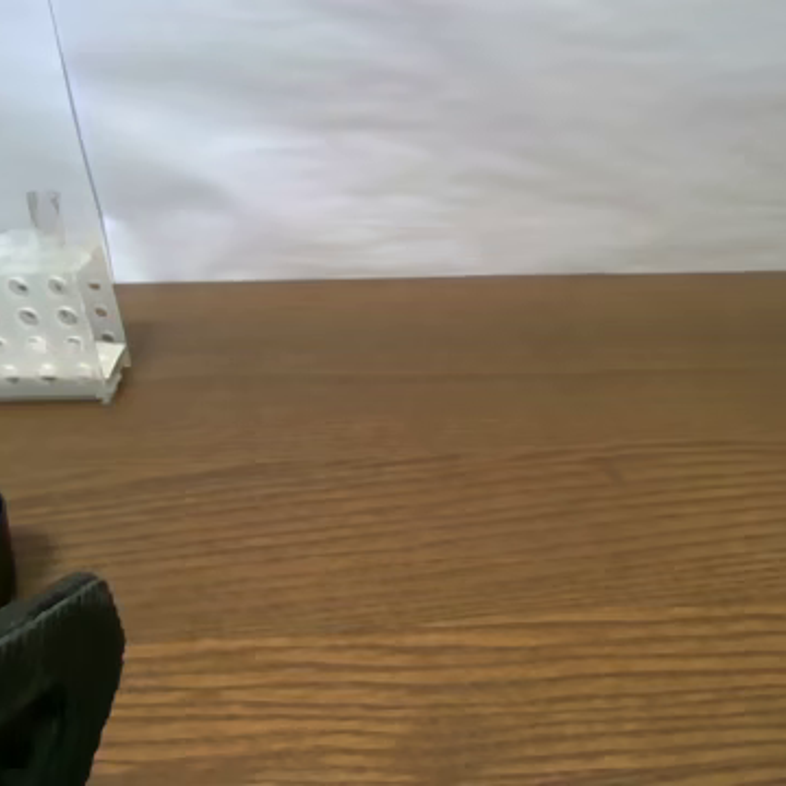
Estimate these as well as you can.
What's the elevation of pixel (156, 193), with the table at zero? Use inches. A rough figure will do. 3
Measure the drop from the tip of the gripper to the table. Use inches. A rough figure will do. 7
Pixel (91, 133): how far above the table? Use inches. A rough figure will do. 5
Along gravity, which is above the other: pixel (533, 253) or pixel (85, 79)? pixel (85, 79)
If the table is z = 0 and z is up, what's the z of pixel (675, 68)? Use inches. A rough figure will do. 7
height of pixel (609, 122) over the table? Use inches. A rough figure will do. 5
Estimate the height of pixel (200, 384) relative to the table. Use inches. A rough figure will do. 0
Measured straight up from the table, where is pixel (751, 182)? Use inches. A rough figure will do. 3
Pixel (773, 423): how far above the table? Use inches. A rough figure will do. 0
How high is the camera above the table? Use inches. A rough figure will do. 10
